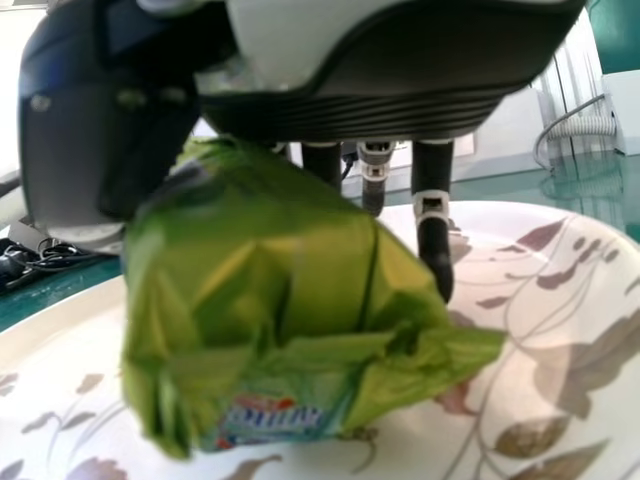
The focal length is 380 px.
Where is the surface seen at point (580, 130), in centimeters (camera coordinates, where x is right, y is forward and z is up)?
(29.0, 39.4, 13.3)

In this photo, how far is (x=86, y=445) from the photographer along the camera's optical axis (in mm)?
77

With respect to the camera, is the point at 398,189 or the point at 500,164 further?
the point at 398,189

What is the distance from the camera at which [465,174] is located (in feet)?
1.43

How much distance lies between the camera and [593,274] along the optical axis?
0.09 metres

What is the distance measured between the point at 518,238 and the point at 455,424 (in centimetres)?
10.8

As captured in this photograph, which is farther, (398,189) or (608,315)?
(398,189)

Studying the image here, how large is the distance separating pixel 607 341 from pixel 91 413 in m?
0.14

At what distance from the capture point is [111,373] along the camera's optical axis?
11.7 centimetres

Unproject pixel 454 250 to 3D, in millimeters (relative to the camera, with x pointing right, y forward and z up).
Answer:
(52, 168, -5)

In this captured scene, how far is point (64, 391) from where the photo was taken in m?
0.11

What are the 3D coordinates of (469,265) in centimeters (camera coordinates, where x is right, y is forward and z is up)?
(5.1, 14.4, -1.0)

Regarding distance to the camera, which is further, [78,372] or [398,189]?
[398,189]

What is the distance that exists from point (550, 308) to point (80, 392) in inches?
5.94

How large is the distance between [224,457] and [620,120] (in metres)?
0.47

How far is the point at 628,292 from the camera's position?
6.9 centimetres

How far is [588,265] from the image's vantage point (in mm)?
98

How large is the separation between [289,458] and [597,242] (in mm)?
105

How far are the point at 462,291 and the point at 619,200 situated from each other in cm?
16.6

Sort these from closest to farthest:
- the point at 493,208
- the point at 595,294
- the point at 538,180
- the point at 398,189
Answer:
1. the point at 595,294
2. the point at 493,208
3. the point at 538,180
4. the point at 398,189

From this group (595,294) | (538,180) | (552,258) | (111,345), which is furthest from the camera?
(538,180)

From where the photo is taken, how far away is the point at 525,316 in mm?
94

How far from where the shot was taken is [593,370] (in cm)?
6.0
